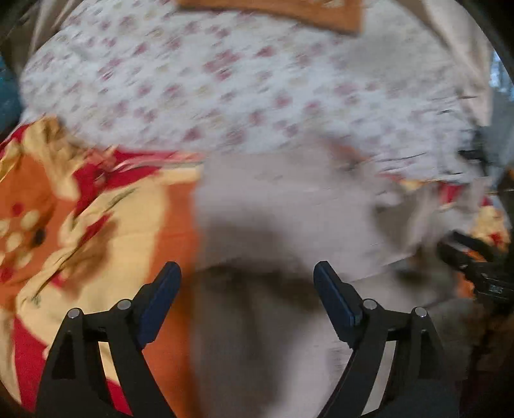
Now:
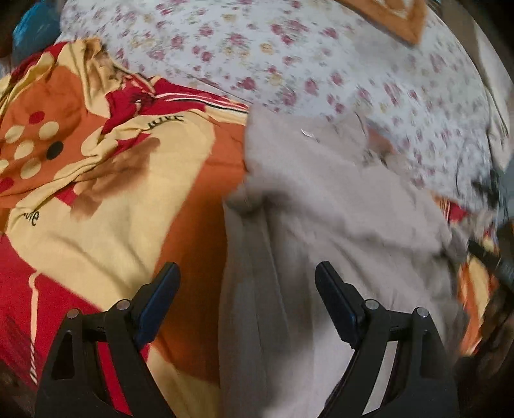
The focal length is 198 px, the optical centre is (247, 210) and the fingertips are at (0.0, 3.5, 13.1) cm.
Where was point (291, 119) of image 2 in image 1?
[244, 158]
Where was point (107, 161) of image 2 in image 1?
[80, 248]
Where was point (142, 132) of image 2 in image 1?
[105, 213]
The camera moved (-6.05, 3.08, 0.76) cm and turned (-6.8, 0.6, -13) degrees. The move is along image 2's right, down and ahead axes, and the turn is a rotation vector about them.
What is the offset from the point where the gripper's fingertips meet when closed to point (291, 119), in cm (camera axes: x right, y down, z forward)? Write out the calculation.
Match in image 1: (244, 158)
Lens distortion: too large to triangulate
Estimated depth: about 28.0 cm
Right of the camera: about 6.8 cm
Down from the camera: about -14.1 cm
Offset = (right, down, depth) - fingertips = (6.8, -14.1, 28.0) - (0.0, 3.5, 13.1) = (6.8, -17.6, 14.9) cm
Between the fingers? no
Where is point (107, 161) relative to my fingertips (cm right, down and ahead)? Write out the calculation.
Match in image 1: (80, 248)
Lens distortion: too large to triangulate
Estimated depth: about 17.0 cm
Right of the camera: about -15.2 cm
Down from the camera: about -5.3 cm
Offset = (right, down, depth) - fingertips = (-15.2, -5.3, 17.0) - (0.0, 3.5, 13.1) = (-15.2, -8.8, 3.9) cm
Between the fingers? no
